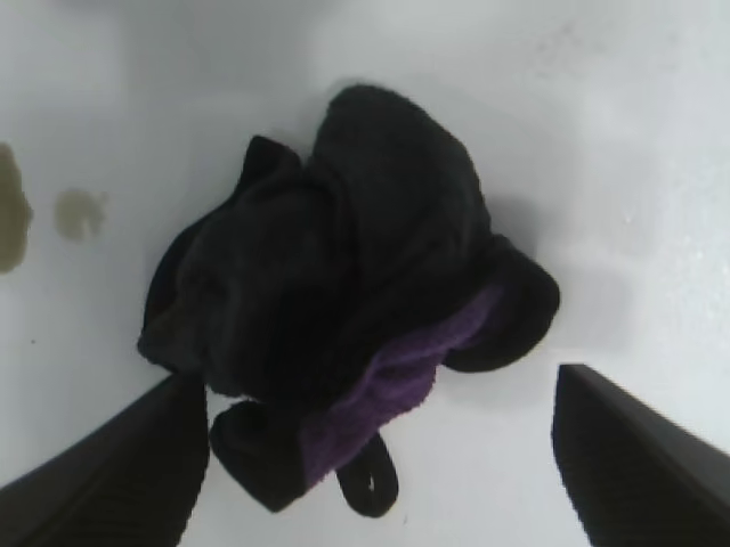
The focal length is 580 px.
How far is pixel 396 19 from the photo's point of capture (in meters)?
0.153

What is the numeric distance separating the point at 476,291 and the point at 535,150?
0.047 m

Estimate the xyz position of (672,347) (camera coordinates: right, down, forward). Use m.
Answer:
(0.081, 0.023, 0.158)

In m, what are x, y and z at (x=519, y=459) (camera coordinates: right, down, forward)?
(0.043, 0.057, 0.170)

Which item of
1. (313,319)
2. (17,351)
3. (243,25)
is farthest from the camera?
(17,351)

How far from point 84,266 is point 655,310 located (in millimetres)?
171

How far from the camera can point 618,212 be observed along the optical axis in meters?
0.155

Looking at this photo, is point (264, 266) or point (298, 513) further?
point (298, 513)

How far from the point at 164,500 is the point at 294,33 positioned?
119 millimetres

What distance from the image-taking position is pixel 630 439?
0.296 feet

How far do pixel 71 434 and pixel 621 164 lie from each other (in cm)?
19.7

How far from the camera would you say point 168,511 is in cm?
10.1

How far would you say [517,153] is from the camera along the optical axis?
154 mm

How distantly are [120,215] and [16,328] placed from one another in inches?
2.37

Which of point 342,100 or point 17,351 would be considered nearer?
point 342,100

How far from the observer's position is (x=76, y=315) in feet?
0.638

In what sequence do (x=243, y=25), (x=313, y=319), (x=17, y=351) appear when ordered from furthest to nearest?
(x=17, y=351) > (x=243, y=25) > (x=313, y=319)

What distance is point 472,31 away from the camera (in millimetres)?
152

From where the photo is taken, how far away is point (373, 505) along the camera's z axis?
176 mm

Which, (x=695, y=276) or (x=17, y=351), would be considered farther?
(x=17, y=351)

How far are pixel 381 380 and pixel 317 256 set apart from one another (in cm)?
3.2

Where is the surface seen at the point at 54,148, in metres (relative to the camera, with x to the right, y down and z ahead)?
(-0.096, -0.034, 0.181)

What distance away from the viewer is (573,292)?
0.519 ft
